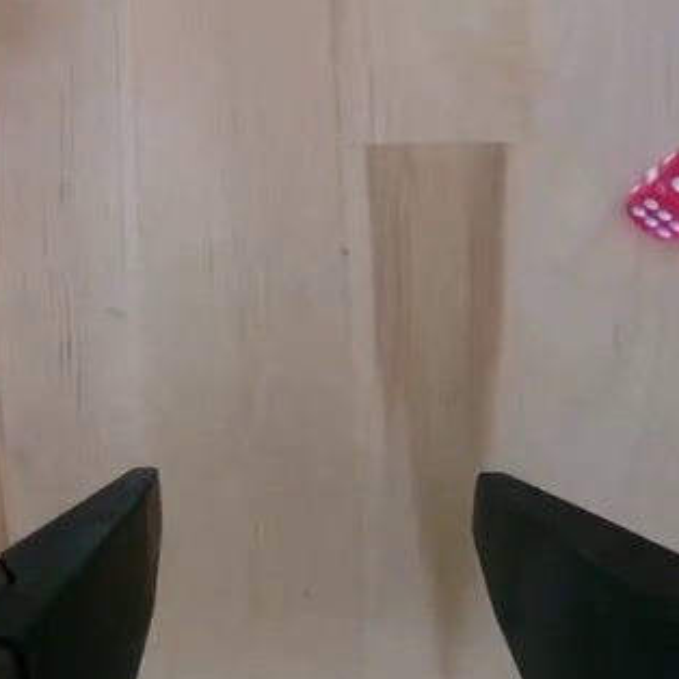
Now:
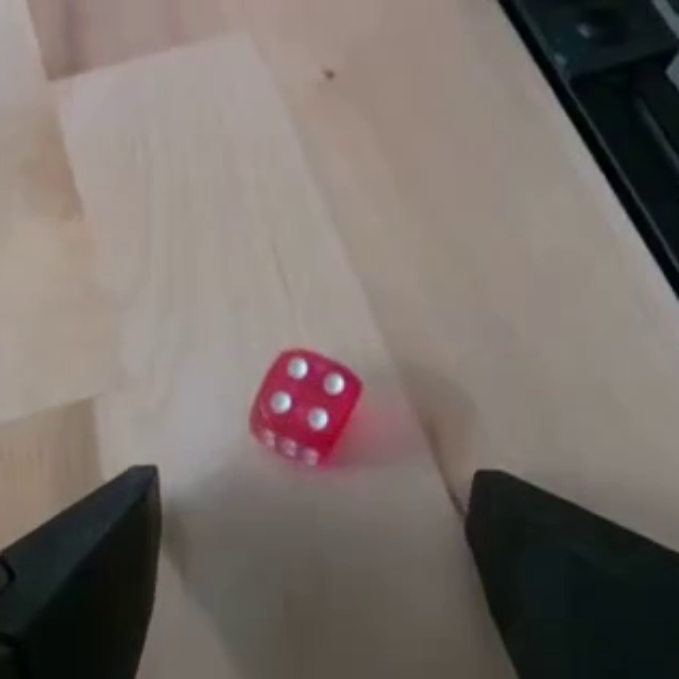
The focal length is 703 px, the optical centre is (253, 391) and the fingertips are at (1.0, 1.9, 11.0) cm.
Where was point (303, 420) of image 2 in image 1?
out of view
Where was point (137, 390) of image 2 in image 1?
[543, 147]
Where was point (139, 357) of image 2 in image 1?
[549, 120]
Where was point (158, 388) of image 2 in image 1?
[560, 150]
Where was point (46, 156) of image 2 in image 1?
out of view
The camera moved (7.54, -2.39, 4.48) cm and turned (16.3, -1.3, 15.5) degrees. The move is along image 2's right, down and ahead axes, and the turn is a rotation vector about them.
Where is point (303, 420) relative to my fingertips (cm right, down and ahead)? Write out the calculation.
Match in image 1: out of view, so can't triangulate
Depth by eye: about 10.1 cm
Right of the camera = (x - centre x) * depth / focal length = (303 - 253) * 10.1 / 703 = 0.7 cm
Down from the camera = (y - centre y) * depth / focal length = (420 - 391) * 10.1 / 703 = 0.4 cm
Offset = (right, down, depth) - fingertips = (0.7, 0.4, 10.1) - (1.0, 1.9, 11.0) = (-0.3, -1.5, -0.9) cm
Between the fingers? maybe
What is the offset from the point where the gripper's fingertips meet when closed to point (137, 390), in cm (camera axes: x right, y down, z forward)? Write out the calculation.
Match in image 1: (543, 147)
Lens distortion: small
Without the rotation = (543, 147) rotated by (-16.3, 1.3, -15.5) degrees = (496, 288)
Shift in x = 496 - 137 = 359 px
Pixels from centre = 496 - 253 = 243 px
Depth = (focal length * move right - pixels from centre * move ahead) / shift = (703 * 7.54 - 243 * 4.48) / 359 = (5300.62 - 1088.64) / 359 = 4211.98 / 359 = 11.7 cm
Right of the camera = (x - centre x) * depth / focal length = (137 - 253) * 11.7 / 703 = -1.9 cm
Down from the camera = (y - centre y) * depth / focal length = (390 - 391) * 11.7 / 703 = 0.0 cm
Offset = (right, down, depth) - fingertips = (-1.9, 0.0, 11.7) - (1.0, 1.9, 11.0) = (-2.9, -1.9, 0.7) cm
Between the fingers? maybe
